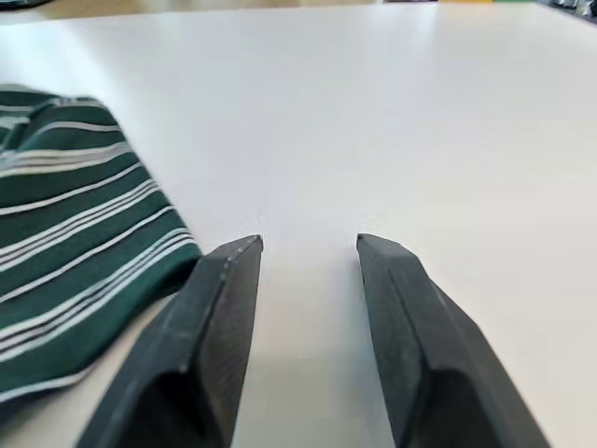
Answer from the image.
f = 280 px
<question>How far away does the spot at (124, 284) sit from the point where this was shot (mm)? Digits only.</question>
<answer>101</answer>
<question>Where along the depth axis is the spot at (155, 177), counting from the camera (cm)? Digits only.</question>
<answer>13.9</answer>
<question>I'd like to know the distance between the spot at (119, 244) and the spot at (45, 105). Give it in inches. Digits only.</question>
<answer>5.5</answer>
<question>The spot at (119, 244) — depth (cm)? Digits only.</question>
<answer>10.9</answer>
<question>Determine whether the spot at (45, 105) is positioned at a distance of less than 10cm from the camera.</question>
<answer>No.</answer>
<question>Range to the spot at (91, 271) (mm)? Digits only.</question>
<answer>100</answer>
